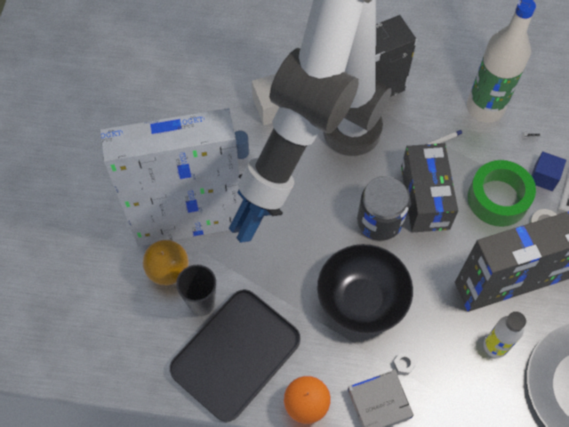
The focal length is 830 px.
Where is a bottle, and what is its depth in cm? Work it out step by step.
Location: (501, 67)
Edge pixels: (484, 51), (524, 67)
Size in pixels = sqrt((524 - 484)**2 + (67 - 51)**2) = 43 px
Actual size ~ 7.4 cm
Depth = focal length * actual size / size in pixels = 830 * 7.4 / 43 = 142.8 cm
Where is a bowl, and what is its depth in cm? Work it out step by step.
Location: (364, 289)
Edge pixels: (317, 289), (412, 289)
Size in pixels = 412 - 317 = 95 px
Actual size ~ 16.3 cm
Depth = focal length * actual size / size in pixels = 830 * 16.3 / 95 = 142.4 cm
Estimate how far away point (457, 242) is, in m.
1.495
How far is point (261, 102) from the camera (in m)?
1.554
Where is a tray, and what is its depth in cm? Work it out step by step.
Location: (235, 355)
Edge pixels: (195, 399), (274, 310)
Size in pixels = sqrt((274 - 195)**2 + (399 - 310)**2) = 119 px
Actual size ~ 20.2 cm
Depth = focal length * actual size / size in pixels = 830 * 20.2 / 119 = 140.9 cm
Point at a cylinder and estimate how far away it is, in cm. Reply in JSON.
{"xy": [242, 144], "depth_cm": 152.0}
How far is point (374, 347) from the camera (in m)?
1.411
